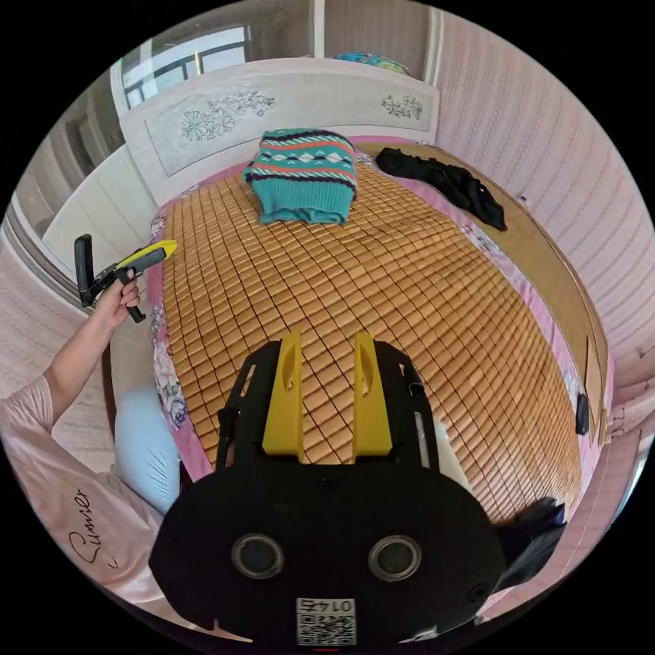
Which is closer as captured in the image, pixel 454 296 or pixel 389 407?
pixel 389 407

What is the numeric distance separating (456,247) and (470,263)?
2.51 inches

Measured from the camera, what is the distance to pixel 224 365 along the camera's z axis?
33.0cm

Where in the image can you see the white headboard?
(307, 102)

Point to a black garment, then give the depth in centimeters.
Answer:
(443,184), 54.6 centimeters

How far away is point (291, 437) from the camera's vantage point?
0.062 meters

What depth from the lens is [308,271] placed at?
1.331ft

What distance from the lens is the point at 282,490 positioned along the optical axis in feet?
0.138

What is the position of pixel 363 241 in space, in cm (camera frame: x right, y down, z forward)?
(8.7, -23.4, 44.2)

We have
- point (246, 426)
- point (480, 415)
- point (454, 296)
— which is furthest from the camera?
point (454, 296)

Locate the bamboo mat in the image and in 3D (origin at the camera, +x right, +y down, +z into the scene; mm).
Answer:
(409, 307), at (172, -58, 383)

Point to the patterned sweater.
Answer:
[303,174]

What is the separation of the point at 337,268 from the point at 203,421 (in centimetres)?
41.4

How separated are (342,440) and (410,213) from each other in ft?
2.090

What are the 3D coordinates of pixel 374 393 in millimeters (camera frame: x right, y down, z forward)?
(19, 25, 78)

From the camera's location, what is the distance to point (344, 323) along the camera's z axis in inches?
14.33

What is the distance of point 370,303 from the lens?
38.2 cm

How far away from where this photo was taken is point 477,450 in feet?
0.914

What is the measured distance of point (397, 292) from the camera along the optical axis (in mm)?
393

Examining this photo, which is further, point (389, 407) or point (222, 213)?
point (222, 213)

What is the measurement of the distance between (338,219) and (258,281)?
268 millimetres
